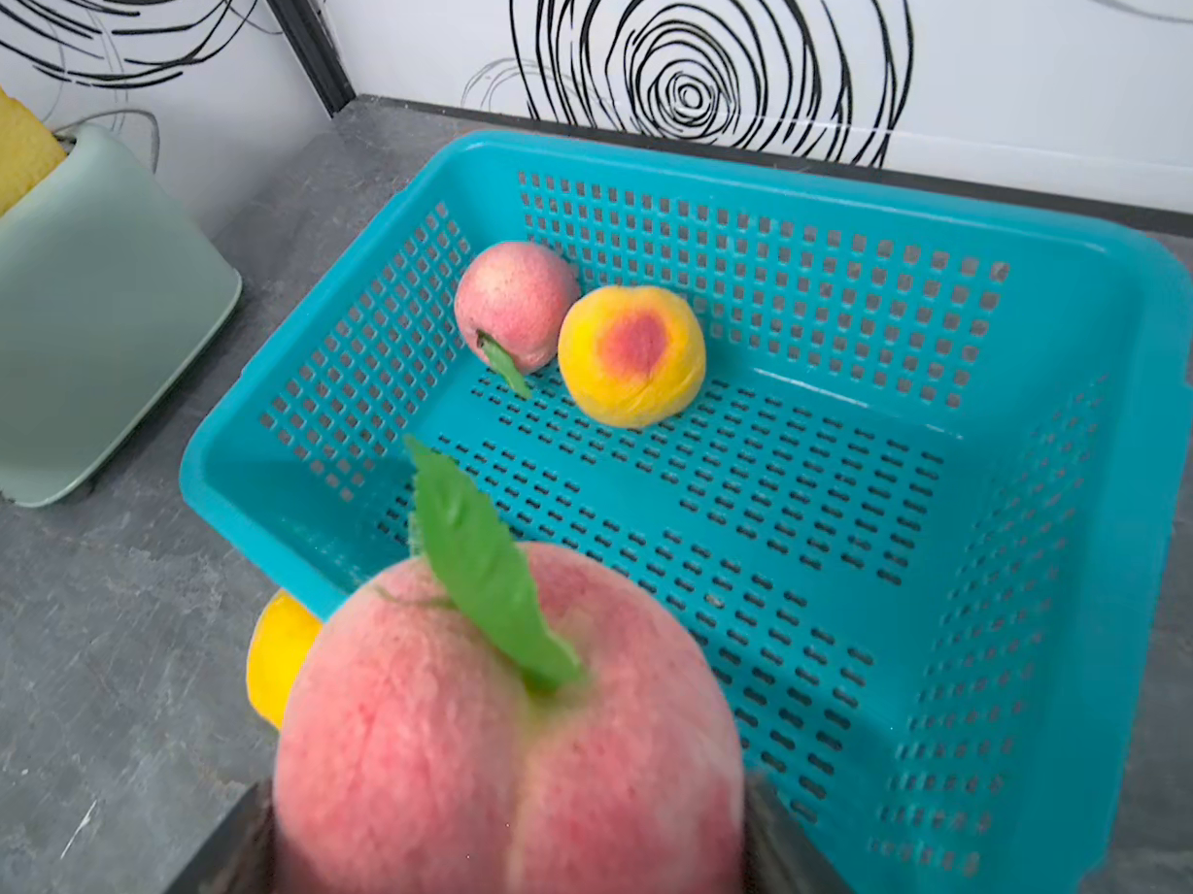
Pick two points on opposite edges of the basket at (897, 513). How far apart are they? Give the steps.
Actual span ≈ 36.4 cm
Edges: (197, 432), (1150, 618)
Span in pixels = √((1150 − 197)² + (618 − 432)²) = 971 px
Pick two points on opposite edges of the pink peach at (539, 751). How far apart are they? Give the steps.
Actual span ≈ 6.0 cm
Edges: (278, 751), (739, 751)
Span in pixels = 739 − 278 = 461 px
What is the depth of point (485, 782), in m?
0.08
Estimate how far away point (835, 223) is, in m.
0.29
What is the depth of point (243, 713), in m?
0.35
